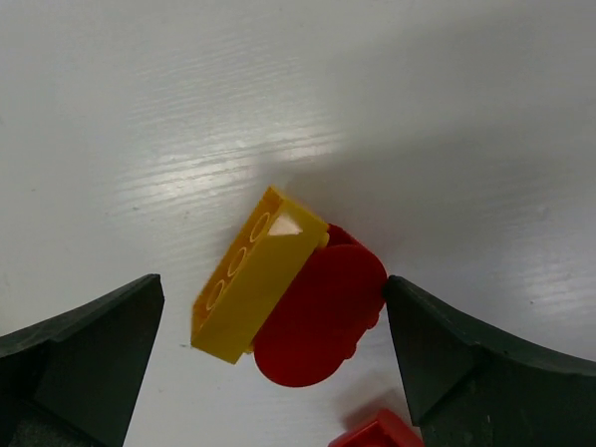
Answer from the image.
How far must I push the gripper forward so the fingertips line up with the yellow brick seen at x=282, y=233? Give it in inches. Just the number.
0.3
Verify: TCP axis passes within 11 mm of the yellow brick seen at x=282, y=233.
no
